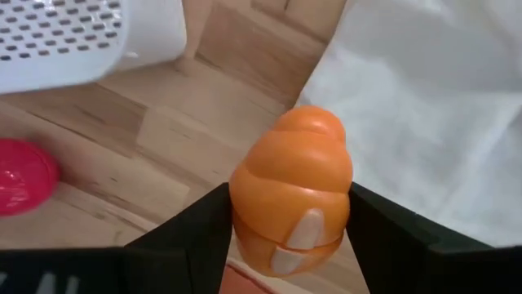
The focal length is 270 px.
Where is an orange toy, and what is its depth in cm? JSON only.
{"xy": [290, 180], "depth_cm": 8.2}
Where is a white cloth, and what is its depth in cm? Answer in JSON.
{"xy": [416, 78], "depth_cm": 16.0}
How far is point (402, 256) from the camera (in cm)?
6.6
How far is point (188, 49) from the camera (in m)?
0.173
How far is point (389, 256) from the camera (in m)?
0.072
